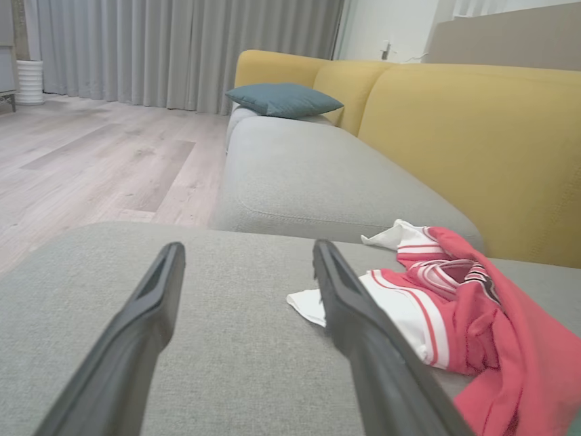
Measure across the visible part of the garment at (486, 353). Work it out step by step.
True size ≈ 20.4 cm
Endpoints: (387, 269), (570, 424)
Size in pixels = sqrt((570 - 387)^2 + (424 - 269)^2) = 240 px
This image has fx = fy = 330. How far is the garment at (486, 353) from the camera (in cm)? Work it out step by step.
Depth = focal length * true size / size in pixels = 330 * 20.4 / 240 = 28.0 cm
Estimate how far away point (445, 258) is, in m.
0.41
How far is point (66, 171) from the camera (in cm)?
158.0
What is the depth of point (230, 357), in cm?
26.6
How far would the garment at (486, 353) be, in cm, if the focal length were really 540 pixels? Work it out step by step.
Depth = focal length * true size / size in pixels = 540 * 20.4 / 240 = 45.9 cm
